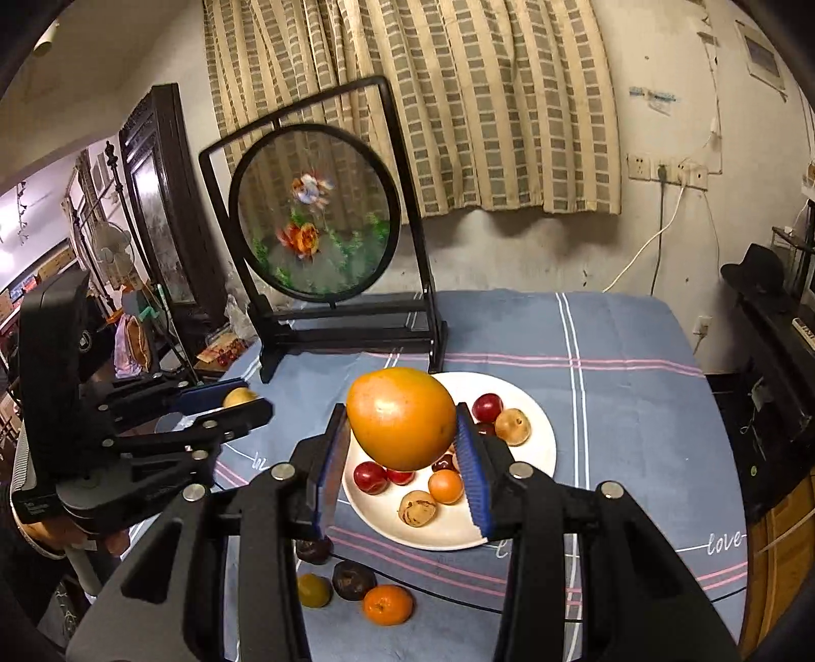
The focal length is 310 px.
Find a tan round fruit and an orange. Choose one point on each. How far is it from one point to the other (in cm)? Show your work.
Tan round fruit: pixel (513, 428), depth: about 34.3 cm
Orange: pixel (400, 412), depth: about 10.3 cm
Difference in the image plane: about 15.8 cm
Depth difference = 34.3 - 10.3 = 24.0 cm
Distance = sqrt(difference in the image plane^2 + depth difference^2) = sqrt(15.8^2 + 24.0^2) = 28.7 cm
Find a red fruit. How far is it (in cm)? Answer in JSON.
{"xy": [369, 476], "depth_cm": 32.5}
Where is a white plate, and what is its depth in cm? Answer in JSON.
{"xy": [451, 529], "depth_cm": 28.2}
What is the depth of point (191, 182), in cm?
119.4
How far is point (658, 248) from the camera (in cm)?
77.3
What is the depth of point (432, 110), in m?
0.769
